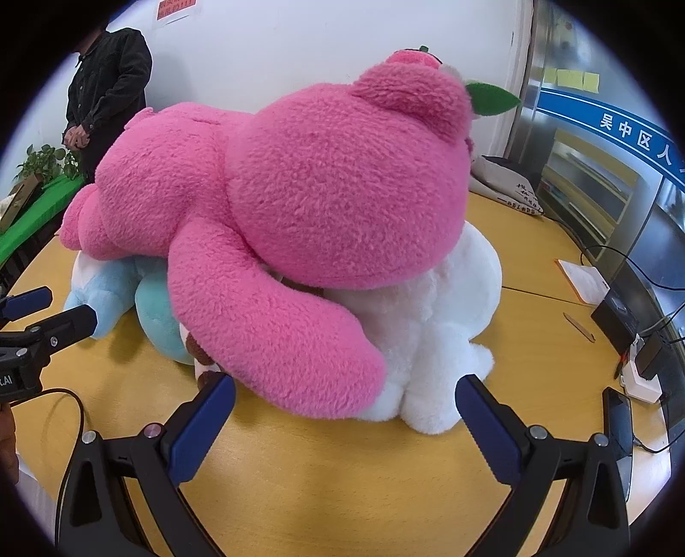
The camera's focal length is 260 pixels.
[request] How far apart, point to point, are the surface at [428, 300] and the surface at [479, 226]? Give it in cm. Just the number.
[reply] 38
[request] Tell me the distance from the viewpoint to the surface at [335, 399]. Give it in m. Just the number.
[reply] 0.12
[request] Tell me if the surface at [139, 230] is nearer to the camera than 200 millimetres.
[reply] Yes.
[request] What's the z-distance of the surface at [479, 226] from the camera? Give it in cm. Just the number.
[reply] 45
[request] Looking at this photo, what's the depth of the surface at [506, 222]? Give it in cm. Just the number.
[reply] 49
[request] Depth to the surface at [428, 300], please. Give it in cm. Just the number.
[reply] 17
